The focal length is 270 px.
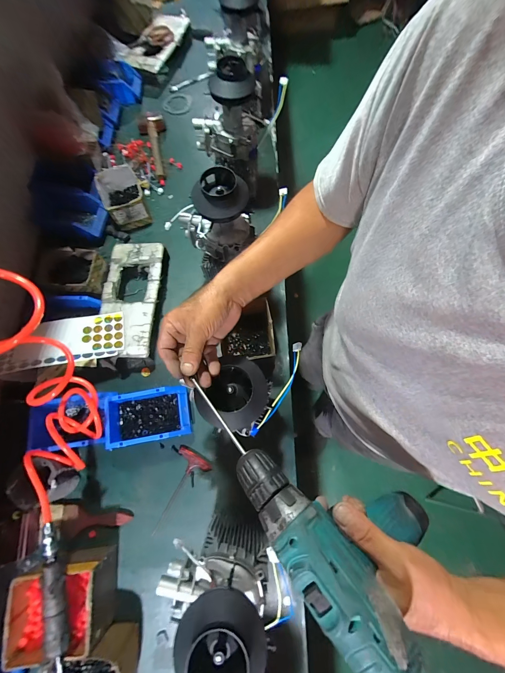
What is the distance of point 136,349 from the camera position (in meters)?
0.683

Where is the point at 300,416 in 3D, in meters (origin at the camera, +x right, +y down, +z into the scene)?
(0.230, 0.385, 1.309)

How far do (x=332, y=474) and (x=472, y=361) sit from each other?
1280 millimetres

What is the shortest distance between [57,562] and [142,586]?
198mm

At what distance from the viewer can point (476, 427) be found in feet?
0.633

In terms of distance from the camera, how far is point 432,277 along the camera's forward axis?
18.5 centimetres

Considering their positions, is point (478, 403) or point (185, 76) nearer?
point (478, 403)

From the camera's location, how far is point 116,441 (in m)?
0.620

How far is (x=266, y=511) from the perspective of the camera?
24.2 cm

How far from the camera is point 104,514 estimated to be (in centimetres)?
62.3

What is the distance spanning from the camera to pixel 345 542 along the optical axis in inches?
9.06

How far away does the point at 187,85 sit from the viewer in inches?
42.93

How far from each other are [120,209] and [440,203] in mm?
846

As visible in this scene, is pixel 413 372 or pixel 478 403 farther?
pixel 413 372

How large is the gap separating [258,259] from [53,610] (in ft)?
2.243

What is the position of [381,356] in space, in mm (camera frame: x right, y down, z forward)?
(124, 19, 261)

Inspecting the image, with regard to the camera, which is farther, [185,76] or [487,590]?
[185,76]

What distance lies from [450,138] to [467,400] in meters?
0.173

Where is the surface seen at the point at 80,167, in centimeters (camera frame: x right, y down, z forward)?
(-56.4, -55.3, 88.9)

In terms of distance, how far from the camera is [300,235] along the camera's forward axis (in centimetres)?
38.5

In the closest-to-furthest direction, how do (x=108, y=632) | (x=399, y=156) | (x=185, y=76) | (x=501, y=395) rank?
(x=501, y=395), (x=399, y=156), (x=108, y=632), (x=185, y=76)

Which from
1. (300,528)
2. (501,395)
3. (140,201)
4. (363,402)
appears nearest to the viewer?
(501,395)

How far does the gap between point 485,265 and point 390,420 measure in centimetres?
20.3
